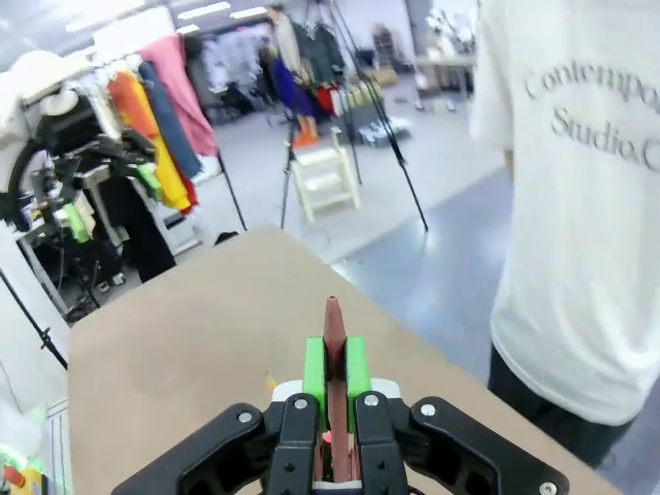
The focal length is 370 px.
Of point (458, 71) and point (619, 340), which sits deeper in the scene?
I'd go with point (458, 71).
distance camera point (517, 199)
The camera is 48 cm from point (517, 199).
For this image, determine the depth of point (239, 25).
506 cm from the camera.
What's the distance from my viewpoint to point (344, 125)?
The depth is 365 cm.
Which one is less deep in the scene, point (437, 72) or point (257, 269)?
The closer one is point (257, 269).
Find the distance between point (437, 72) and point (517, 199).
approx 530 cm
